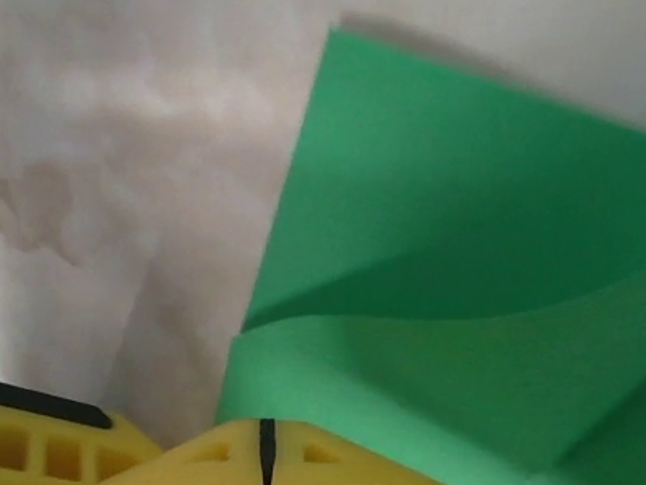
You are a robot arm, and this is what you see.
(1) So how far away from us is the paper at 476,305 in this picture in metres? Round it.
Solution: 0.10
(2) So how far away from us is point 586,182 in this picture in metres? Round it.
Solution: 0.09
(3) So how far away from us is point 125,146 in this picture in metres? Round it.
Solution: 0.14
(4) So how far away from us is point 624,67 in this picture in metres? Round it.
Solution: 0.09
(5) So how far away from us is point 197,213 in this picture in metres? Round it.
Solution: 0.13
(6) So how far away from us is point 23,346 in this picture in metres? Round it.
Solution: 0.18
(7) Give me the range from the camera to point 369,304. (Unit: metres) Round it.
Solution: 0.11
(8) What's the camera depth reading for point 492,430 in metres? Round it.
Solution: 0.10
